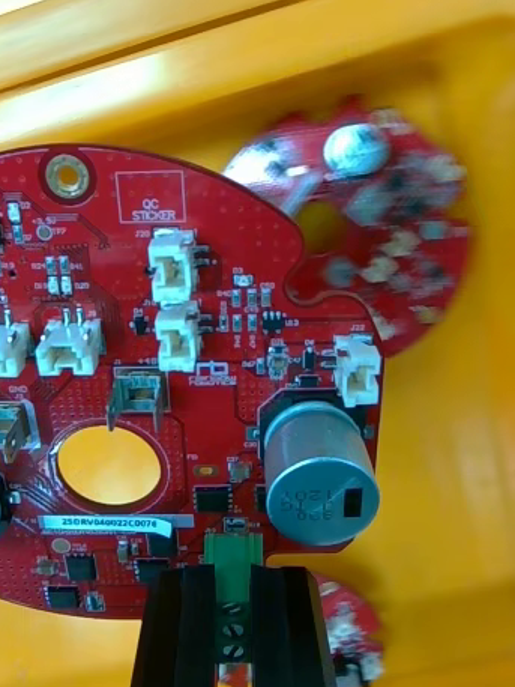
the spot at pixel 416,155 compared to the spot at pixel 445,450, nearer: the spot at pixel 416,155
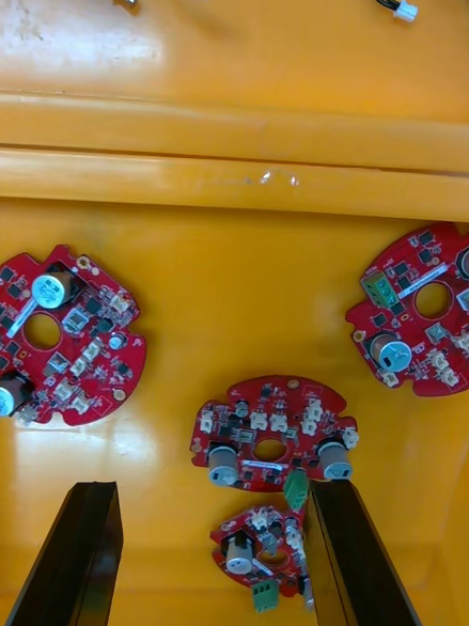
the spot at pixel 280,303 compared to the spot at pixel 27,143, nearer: the spot at pixel 27,143
